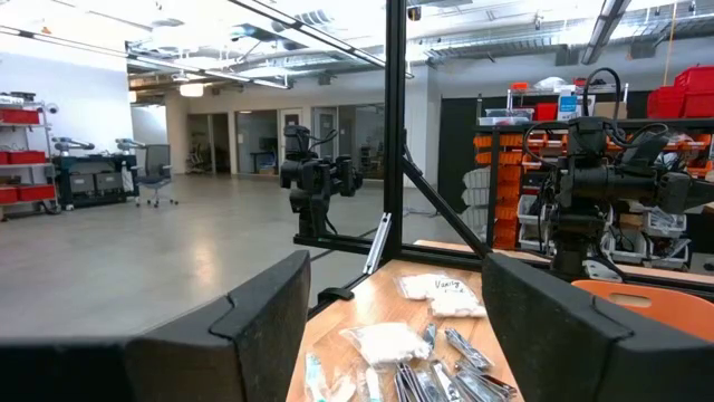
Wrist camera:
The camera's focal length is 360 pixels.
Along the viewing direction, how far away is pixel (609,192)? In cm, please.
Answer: 57.9 cm
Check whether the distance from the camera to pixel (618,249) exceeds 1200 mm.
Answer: Yep
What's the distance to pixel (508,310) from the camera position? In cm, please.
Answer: 8.9 cm
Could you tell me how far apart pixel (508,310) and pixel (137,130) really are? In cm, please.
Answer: 657.1 cm
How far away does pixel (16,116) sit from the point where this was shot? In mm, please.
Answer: 4670 mm
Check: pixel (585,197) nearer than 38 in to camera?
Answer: Yep
